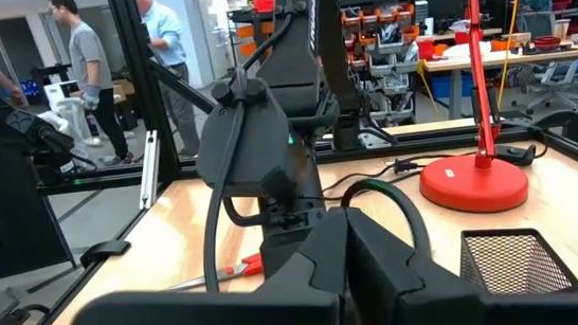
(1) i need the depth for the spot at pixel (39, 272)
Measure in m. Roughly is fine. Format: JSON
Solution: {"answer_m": 1.9}
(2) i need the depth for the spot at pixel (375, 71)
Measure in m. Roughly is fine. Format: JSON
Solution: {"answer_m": 2.1}
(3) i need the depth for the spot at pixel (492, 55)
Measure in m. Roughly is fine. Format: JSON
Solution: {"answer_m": 2.0}
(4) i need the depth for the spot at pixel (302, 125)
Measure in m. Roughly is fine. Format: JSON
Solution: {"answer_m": 0.3}
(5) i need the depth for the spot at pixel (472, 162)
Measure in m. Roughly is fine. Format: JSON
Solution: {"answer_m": 0.5}
